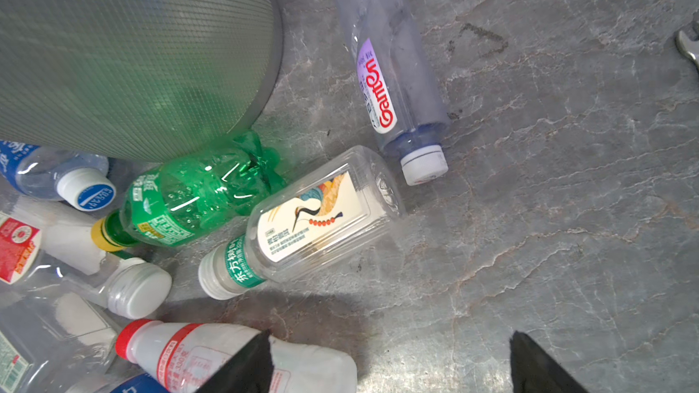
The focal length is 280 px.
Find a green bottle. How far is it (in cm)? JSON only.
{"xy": [184, 197], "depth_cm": 20.1}
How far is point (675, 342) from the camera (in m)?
0.193
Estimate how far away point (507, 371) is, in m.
0.207
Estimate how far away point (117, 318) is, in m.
0.265
